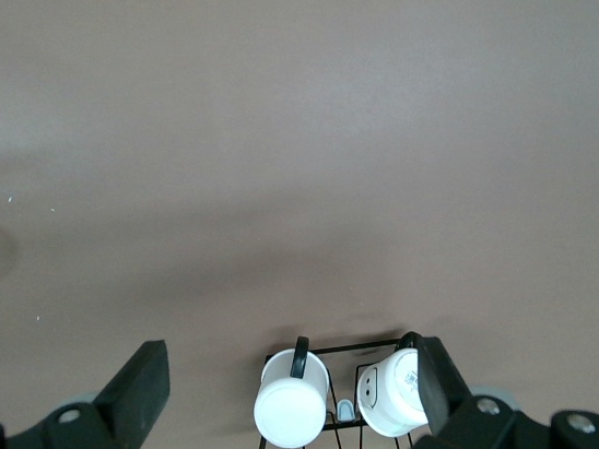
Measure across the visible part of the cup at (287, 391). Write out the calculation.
True size ≈ 8.2 cm
Endpoints: (259, 389), (326, 396)
Size in pixels = √((326 − 259)² + (396 − 389)²) = 67 px
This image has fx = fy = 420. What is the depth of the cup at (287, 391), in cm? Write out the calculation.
Depth = focal length × true size ÷ size in pixels = 420 × 8.2 ÷ 67 = 51.4 cm
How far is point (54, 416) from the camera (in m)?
0.103
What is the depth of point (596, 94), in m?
0.603
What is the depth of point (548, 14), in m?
0.589
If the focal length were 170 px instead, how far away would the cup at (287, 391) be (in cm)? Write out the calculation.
Depth = focal length × true size ÷ size in pixels = 170 × 8.2 ÷ 67 = 20.8 cm
